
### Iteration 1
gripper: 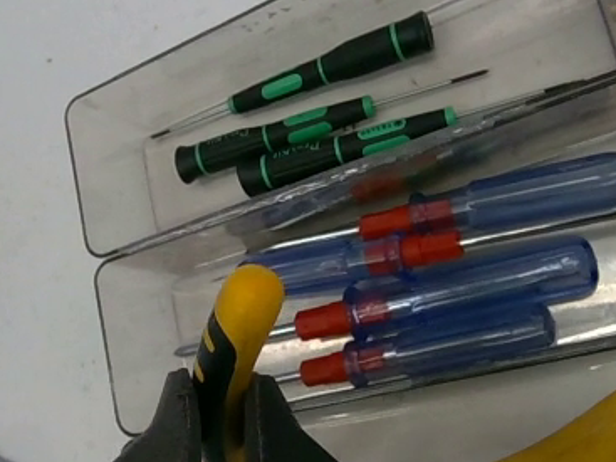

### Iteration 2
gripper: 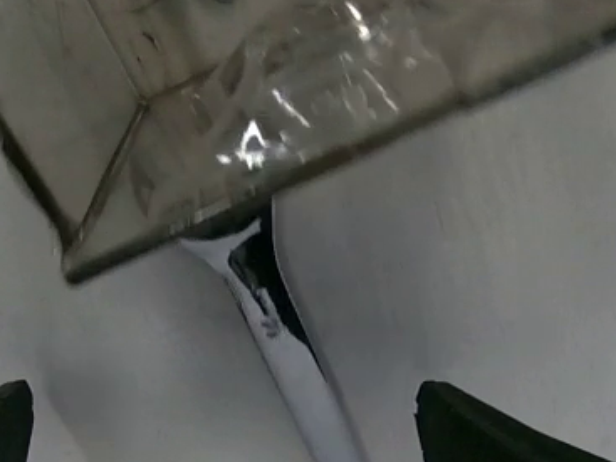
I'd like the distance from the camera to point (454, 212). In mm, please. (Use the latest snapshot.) 138
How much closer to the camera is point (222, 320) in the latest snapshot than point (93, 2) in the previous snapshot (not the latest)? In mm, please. 242
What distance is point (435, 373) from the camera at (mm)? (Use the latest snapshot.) 155
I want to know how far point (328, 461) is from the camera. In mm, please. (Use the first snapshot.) 94
